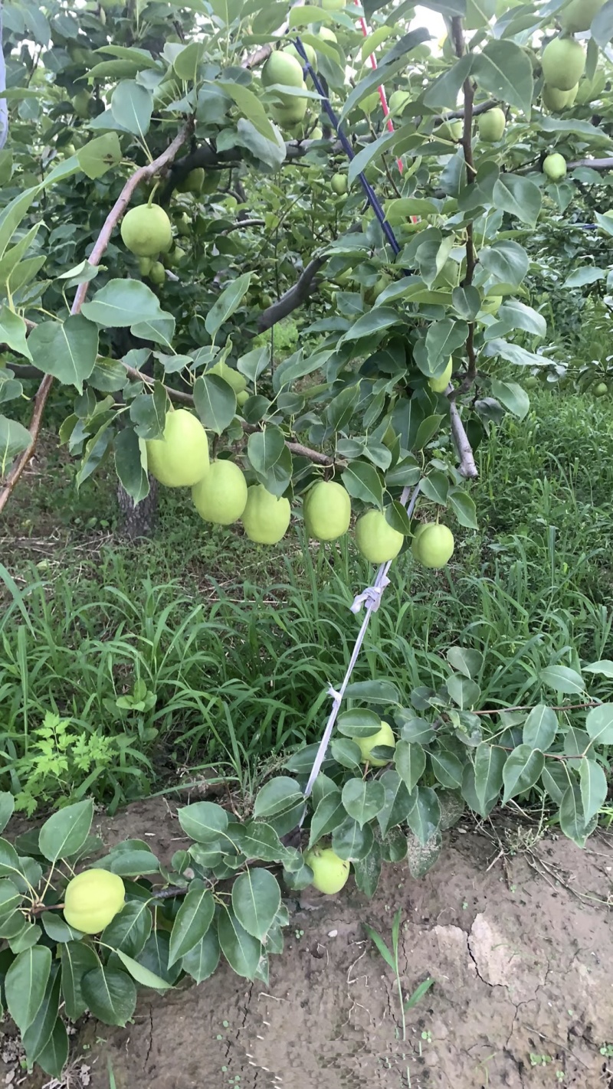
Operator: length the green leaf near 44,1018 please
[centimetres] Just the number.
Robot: 12.4
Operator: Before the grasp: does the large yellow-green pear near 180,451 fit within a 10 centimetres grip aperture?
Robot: yes
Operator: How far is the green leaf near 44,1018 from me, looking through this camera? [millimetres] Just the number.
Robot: 1034
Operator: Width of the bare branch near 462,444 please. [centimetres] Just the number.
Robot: 2.0
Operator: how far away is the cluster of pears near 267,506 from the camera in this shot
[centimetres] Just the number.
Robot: 96.1
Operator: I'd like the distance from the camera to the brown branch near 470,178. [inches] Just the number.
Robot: 37.3
